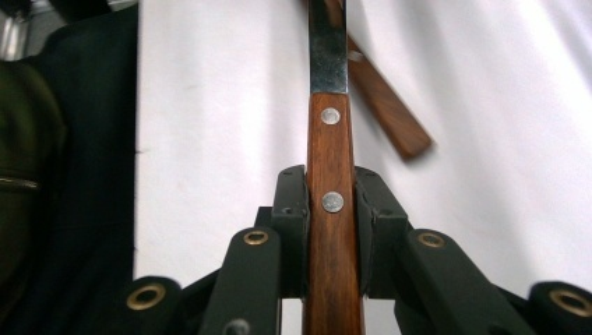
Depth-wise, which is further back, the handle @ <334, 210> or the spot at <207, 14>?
the spot at <207, 14>
